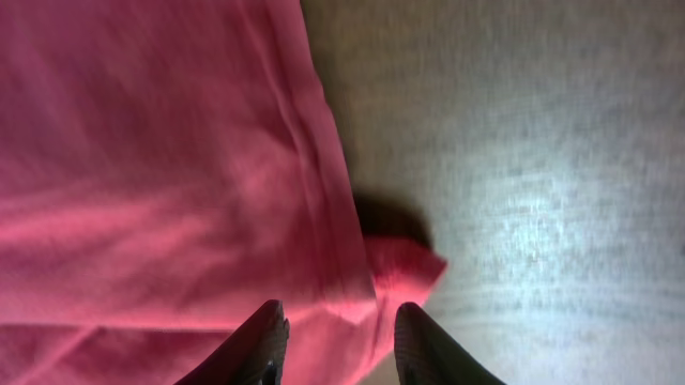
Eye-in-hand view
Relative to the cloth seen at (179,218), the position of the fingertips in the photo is lower.
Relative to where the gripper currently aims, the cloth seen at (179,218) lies 5.2 centimeters to the left and 1.6 centimeters up.
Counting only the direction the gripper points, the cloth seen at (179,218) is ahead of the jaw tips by 2.7 centimeters.
